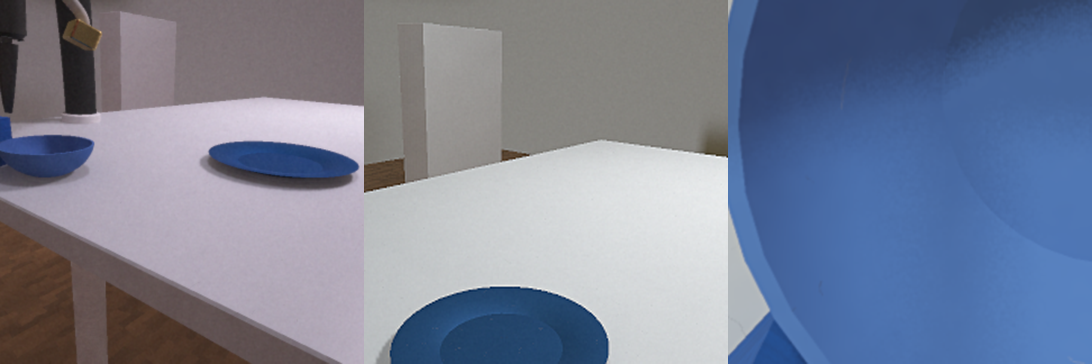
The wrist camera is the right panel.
Between point x=810, y=320 and point x=975, y=15, what's the distance? Tell me briefly. The actual distance between point x=810, y=320 and point x=975, y=15 is close to 5 cm.
What depth would a depth sensor at the camera report for point x=949, y=154? Tell me briefly. Point x=949, y=154 is at a depth of 16 cm.
i need the depth for point x=810, y=320
Tell me briefly. Along the camera's viewing axis, point x=810, y=320 is 14 cm out.
